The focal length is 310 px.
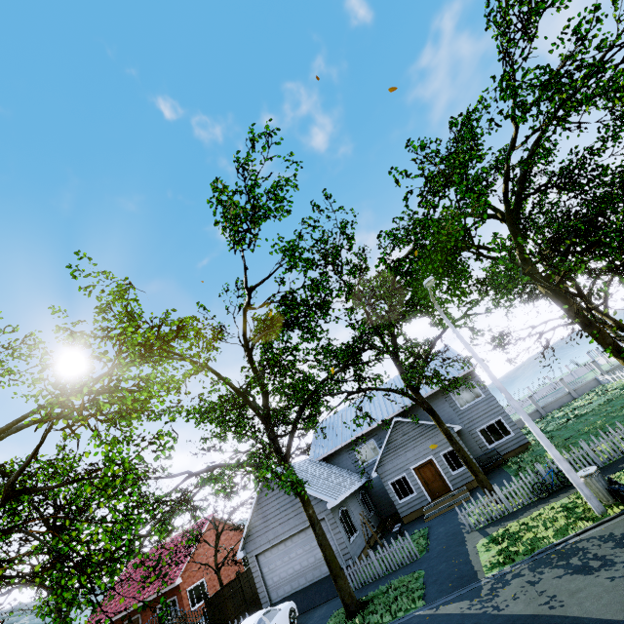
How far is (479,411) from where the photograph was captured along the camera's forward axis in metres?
23.2

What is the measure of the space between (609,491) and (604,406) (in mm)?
15703

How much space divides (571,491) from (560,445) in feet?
25.8

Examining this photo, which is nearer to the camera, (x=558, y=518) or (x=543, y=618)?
(x=543, y=618)

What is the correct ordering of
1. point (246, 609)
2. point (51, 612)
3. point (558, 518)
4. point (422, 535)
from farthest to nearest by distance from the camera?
point (246, 609), point (422, 535), point (558, 518), point (51, 612)

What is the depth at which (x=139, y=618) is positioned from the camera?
23.7 metres

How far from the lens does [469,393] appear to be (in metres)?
23.8

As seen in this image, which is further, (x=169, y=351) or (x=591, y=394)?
(x=591, y=394)

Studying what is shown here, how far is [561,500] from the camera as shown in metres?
11.8

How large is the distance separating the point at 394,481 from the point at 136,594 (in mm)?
22587

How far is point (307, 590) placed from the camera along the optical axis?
16406mm

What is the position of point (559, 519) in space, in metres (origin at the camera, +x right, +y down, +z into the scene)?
(8.30, 6.96, 10.48)

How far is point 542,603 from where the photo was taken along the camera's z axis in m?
7.46

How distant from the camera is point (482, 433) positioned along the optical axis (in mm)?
22750

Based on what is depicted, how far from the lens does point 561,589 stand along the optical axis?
7562mm

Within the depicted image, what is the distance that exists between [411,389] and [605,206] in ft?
39.4

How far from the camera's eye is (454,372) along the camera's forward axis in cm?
2445

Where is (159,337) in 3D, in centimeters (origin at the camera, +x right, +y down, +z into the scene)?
(-666, 113, 1362)

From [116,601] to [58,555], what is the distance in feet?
91.1

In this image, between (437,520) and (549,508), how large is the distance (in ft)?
24.4

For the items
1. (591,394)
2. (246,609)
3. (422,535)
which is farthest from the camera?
(591,394)

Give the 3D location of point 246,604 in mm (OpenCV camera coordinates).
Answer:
(-3942, 17549, 18688)

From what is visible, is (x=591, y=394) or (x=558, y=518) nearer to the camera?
(x=558, y=518)
